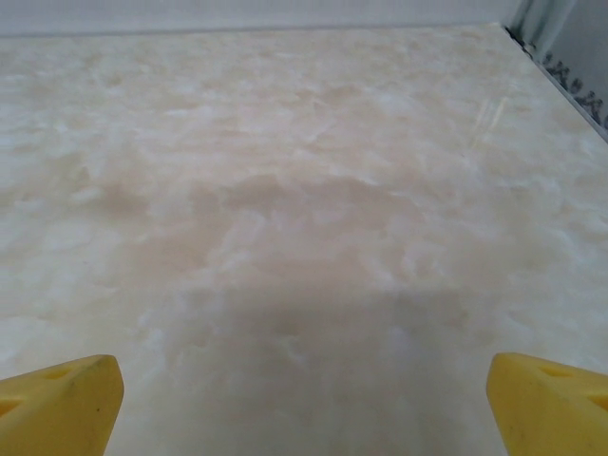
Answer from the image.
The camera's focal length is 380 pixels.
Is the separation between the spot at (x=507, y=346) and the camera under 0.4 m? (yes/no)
Yes

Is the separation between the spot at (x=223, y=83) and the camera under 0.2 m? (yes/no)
No

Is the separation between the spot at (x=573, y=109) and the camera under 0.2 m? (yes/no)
No

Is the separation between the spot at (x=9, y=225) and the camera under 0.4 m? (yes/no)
Yes

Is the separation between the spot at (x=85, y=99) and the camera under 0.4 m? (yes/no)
Yes

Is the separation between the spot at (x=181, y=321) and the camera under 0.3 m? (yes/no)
Yes

